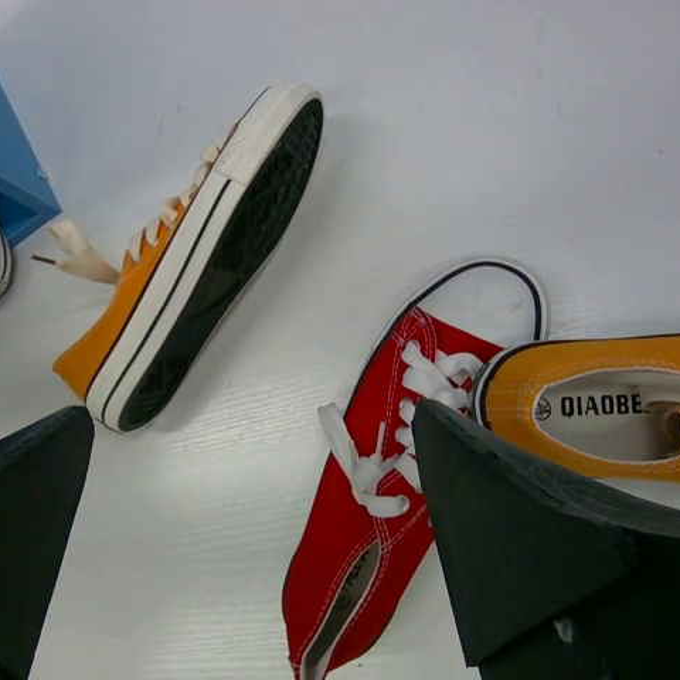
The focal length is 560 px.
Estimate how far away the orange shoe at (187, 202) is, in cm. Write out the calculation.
Real span ≈ 21.9 cm
Edges: (65, 380), (268, 87)
Span in pixels = √((268 - 65)² + (380 - 87)²) = 356 px
Depth = focal length × real span / span in pixels = 560 × 21.9 / 356 = 34.4 cm
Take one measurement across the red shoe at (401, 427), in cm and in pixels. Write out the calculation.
Real span ≈ 24.6 cm
Edges: (288, 637), (492, 261)
Span in pixels = √((492 - 288)² + (637 - 261)²) = 428 px
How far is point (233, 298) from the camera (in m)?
0.37
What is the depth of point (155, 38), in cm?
44.7
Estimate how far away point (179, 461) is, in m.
0.38
